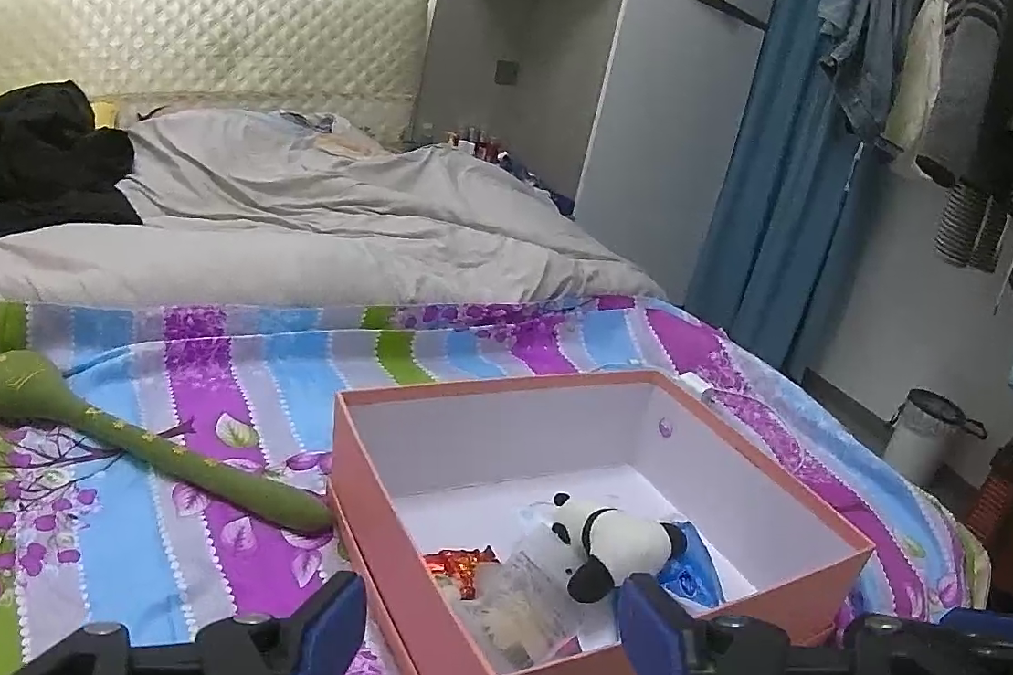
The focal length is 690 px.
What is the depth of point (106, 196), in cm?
93.9
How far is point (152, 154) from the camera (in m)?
1.047
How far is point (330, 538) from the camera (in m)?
0.560
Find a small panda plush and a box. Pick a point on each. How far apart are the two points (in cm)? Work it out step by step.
Small panda plush: pixel (620, 545), depth ≈ 47.3 cm
Box: pixel (437, 467), depth ≈ 62.7 cm
Gap across the image ≈ 14.9 cm
Depth gap = 62.7 - 47.3 = 15.4 cm
Distance = √(gap across the image² + depth gap²) = √(14.9² + 15.4²) = 21.4 cm
